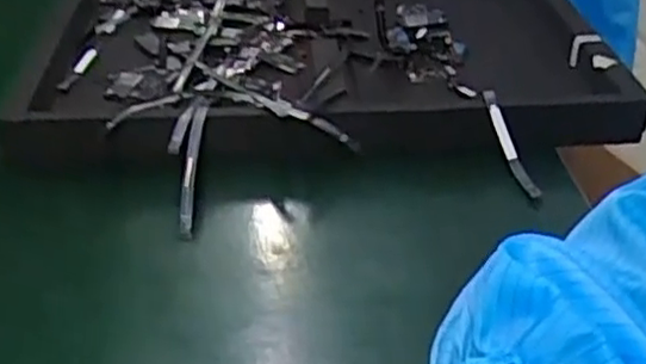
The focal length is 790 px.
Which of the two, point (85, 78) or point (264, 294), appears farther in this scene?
point (85, 78)

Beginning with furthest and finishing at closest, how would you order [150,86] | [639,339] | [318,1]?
[318,1] > [150,86] > [639,339]

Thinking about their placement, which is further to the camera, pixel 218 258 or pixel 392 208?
pixel 392 208

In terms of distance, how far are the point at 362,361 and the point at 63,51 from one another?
1.223ft

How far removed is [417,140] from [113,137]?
0.194 m

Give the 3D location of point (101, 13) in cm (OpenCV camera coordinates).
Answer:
(-20.0, -15.2, 71.9)

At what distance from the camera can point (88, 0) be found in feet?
2.315

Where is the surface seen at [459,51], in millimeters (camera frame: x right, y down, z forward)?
(110, -105, 632)

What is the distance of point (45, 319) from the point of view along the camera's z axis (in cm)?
41.5

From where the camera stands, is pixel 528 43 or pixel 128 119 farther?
pixel 528 43

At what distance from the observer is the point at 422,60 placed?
619 mm

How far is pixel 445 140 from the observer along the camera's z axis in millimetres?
511

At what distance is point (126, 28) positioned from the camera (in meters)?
0.693

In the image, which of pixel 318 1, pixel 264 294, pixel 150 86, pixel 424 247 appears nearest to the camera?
pixel 264 294

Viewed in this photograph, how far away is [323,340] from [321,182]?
133 millimetres

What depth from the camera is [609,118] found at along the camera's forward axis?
521mm

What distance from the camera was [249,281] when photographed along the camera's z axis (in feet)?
1.420

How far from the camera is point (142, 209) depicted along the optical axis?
0.474 meters

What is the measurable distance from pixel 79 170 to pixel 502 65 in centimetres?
39.4

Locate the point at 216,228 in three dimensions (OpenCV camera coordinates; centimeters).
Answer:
(-6.4, 2.8, 47.4)

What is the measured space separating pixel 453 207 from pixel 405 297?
104 mm

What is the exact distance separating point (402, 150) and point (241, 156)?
0.340ft

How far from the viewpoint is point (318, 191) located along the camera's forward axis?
1.641ft
